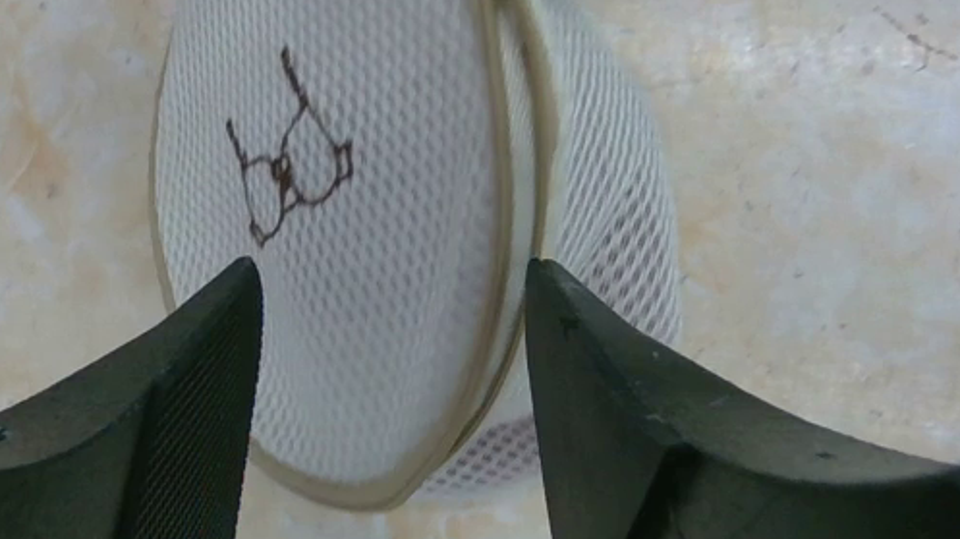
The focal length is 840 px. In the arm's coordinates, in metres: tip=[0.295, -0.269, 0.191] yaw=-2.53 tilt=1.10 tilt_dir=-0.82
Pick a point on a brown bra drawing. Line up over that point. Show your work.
Brown bra drawing: at (304, 194)
Where the gripper would land: (429, 293)
Gap right in the image ≈ -0.035 m
Gap up in the image ≈ 0.026 m
Image right, in the arm's axes = (cos(yaw), sin(yaw)) = (cos(-2.53), sin(-2.53)) = (-0.819, -0.574)
Image up, in the arm's axes = (-sin(yaw), cos(yaw)) = (0.574, -0.819)
Move = gap right * image right + gap up * image up = -0.035 * (-0.819, -0.574) + 0.026 * (0.574, -0.819) = (0.044, -0.001) m
Target = tip + move = (0.295, -0.269) + (0.044, -0.001) = (0.339, -0.270) m
Distance to move = sqrt(0.044^2 + (-0.001)^2) = 0.044 m
Lined up already (within 0.02 m)? 0.044 >= 0.02, so no
